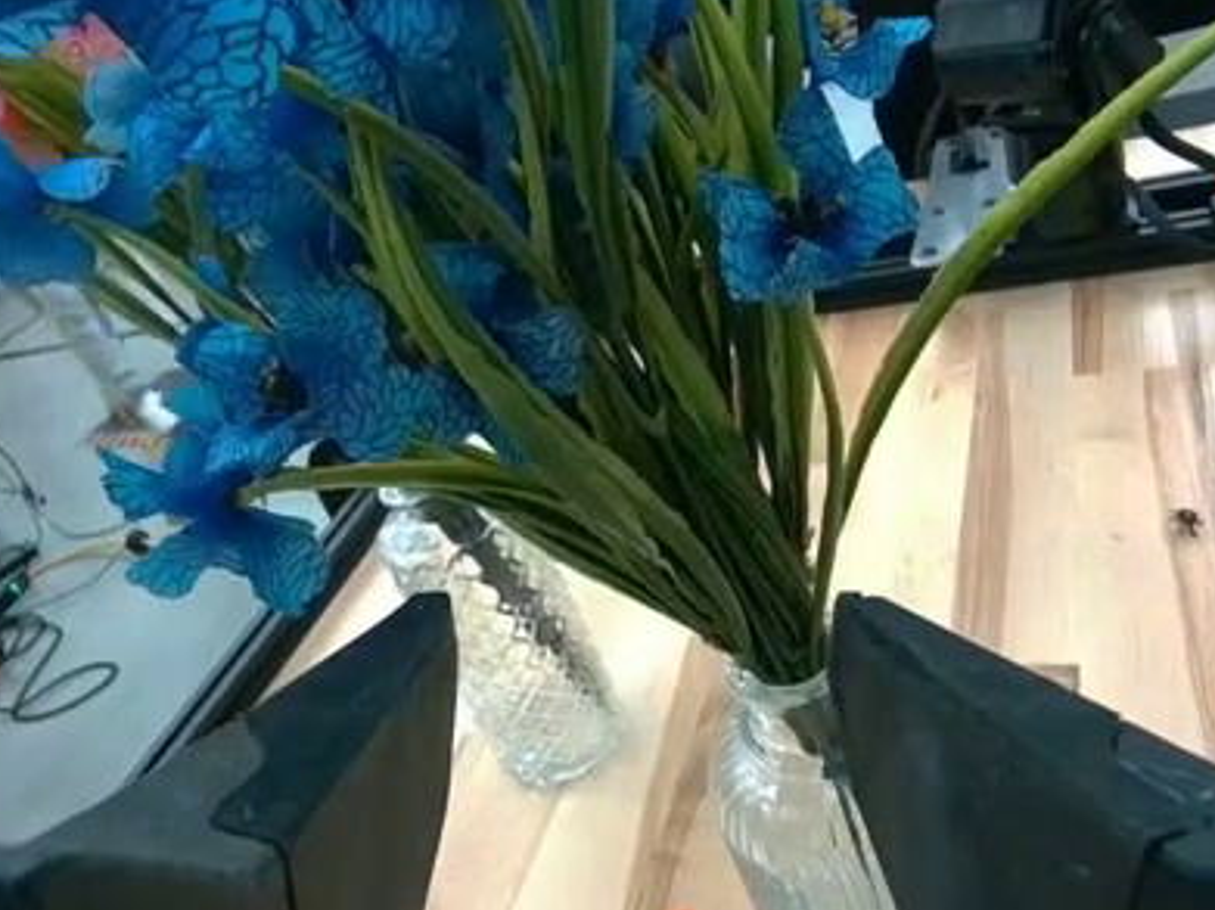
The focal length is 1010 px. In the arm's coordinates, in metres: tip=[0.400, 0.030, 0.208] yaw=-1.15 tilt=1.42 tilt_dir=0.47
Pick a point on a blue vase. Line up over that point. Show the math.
Blue vase: at (797, 827)
Going straight down, the gripper lands: below the image
Gap right in the image ≈ 0.007 m
Gap up in the image ≈ 0.074 m
Image right, in the arm's axes = (cos(yaw), sin(yaw)) = (cos(-1.15), sin(-1.15)) = (0.408, -0.913)
Image up, in the arm's axes = (-sin(yaw), cos(yaw)) = (0.913, 0.408)
Move = gap right × image right + gap up × image up = 0.007 × (0.408, -0.913) + 0.074 × (0.913, 0.408) = (0.070, 0.024) m
Target = tip + move = (0.400, 0.030) + (0.070, 0.024) = (0.470, 0.054) m
Distance to move = √(0.070² + 0.024²) = 0.074 m
Already lined up (within 0.02 m)? 0.074 ≥ 0.02, so no
